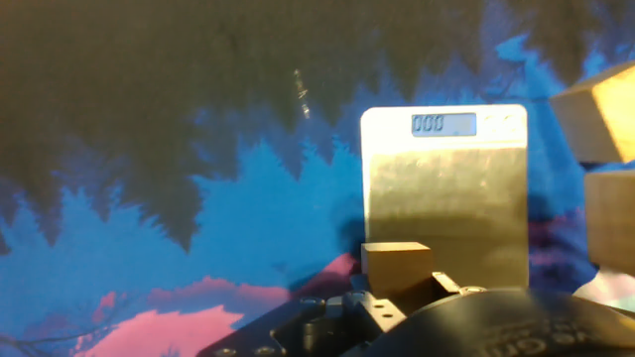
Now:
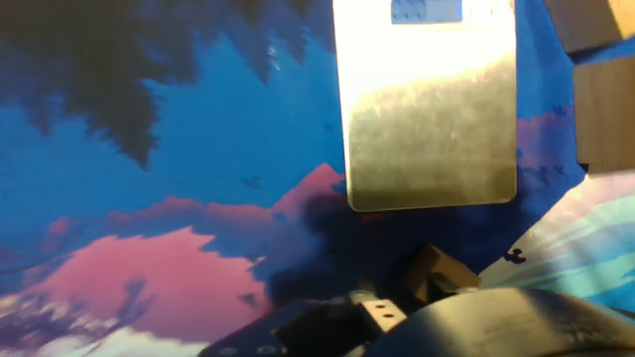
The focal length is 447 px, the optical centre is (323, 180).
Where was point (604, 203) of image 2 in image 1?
[615, 303]
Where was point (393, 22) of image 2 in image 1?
[413, 134]
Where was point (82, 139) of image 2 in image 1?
[135, 224]
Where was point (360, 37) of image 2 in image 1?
[383, 145]
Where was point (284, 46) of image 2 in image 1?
[315, 149]
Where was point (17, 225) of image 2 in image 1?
[72, 297]
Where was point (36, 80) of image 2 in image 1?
[100, 173]
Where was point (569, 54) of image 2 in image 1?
[581, 163]
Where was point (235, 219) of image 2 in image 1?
[263, 301]
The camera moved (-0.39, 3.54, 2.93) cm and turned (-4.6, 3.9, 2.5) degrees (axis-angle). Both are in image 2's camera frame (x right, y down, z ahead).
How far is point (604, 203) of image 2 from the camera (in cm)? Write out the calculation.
In image 1: (615, 303)
Lens distortion: small
Corrected for the turn = (615, 303) rotated by (4.6, -3.9, -2.5) degrees = (573, 250)
Disparity in y = 250 − 203 = 47 px
Pixels from centre = 250 − 180 = 70 px
Depth = (focal length × move down − pixels from centre × move ahead) / disparity = (447 × 3.54 − 70 × 2.93) / 47 = (1582.38 − 205.1) / 47 = 1377.28 / 47 = 29.3 cm
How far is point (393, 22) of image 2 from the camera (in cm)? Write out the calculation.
In image 1: (413, 134)
Lens distortion: small
Corrected for the turn = (413, 134) rotated by (4.6, -3.9, -2.5) degrees = (380, 95)
Disparity in y = 95 − 22 = 73 px
Pixels from centre = 95 − 180 = -85 px
Depth = (focal length × move down − pixels from centre × move ahead) / disparity = (447 × 3.54 − (-85) × 2.93) / 73 = (1582.38 − (-249.05)) / 73 = 1831.43 / 73 = 25.1 cm
